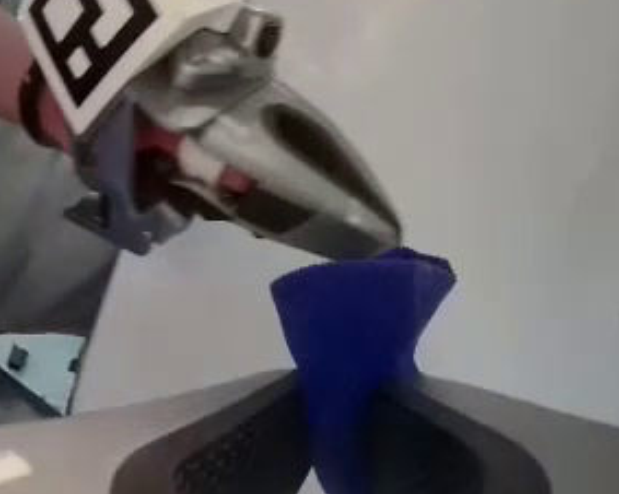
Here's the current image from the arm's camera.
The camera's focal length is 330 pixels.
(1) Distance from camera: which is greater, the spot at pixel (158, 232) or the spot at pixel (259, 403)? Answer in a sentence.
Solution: Of the spot at pixel (158, 232) and the spot at pixel (259, 403), the one sitting further away is the spot at pixel (158, 232).
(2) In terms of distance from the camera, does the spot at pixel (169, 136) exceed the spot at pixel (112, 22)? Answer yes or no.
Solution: Yes
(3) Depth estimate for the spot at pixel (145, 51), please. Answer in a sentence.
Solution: The z-distance from the camera to the spot at pixel (145, 51) is 9.0 cm.
